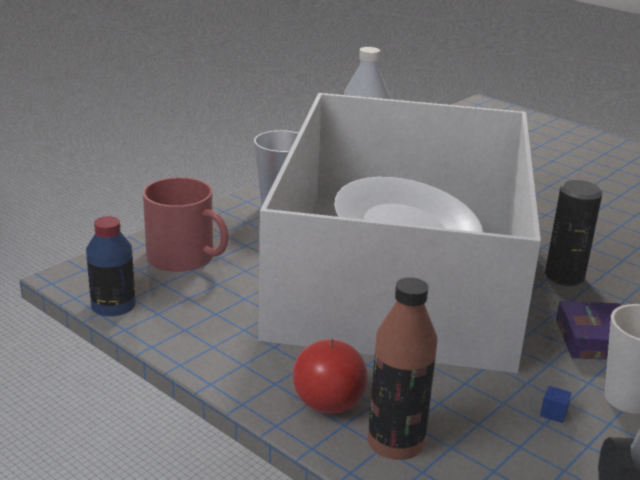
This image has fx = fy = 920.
From this vantage point, how far off is the can at pixel (573, 232)? Answer in centimetres. Roughly is fine. Number only. Answer: 117
What's the camera depth reading for the bottle at pixel (403, 374)? Answer in centimetres. Roughly is fine. Number only. Answer: 85
Find the distance between the point at (85, 398) and the camera. Answer in centimetres. Roughly is fine. Number only. Answer: 201
What is the direct line distance between the point at (473, 226) and the bottle at pixel (403, 374)? Answer in centimetres. Roughly is fine. Number only. Answer: 39
Could you check which is nearer to the camera, the point at (450, 466) or the point at (603, 347)? Answer: point at (450, 466)
